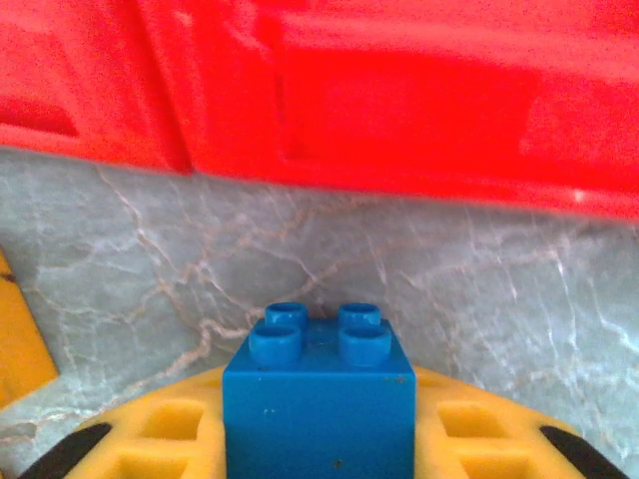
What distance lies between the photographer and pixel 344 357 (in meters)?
0.07

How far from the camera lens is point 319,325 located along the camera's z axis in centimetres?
9.0

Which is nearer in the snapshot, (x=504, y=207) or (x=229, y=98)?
(x=229, y=98)

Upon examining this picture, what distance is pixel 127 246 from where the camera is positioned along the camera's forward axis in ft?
0.32

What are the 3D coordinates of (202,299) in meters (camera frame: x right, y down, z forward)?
(-0.031, 0.016, 0.098)

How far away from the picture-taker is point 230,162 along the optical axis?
6.1 cm

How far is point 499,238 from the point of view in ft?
0.30

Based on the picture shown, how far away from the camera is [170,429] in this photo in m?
0.07

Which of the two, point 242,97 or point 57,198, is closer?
point 242,97

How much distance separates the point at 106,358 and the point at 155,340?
0.01 metres

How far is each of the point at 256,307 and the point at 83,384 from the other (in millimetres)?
51

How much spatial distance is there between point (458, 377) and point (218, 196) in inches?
2.92

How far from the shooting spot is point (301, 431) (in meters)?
0.06

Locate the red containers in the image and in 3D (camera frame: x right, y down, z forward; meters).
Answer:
(399, 111), at (0.010, -0.017, 0.052)

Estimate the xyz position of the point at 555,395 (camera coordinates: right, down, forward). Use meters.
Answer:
(0.057, 0.039, 0.094)

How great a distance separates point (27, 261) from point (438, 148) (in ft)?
0.34

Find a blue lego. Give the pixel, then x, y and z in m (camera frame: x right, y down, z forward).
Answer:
(318, 394), at (-0.001, 0.026, 0.064)

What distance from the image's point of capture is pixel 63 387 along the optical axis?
0.333 ft
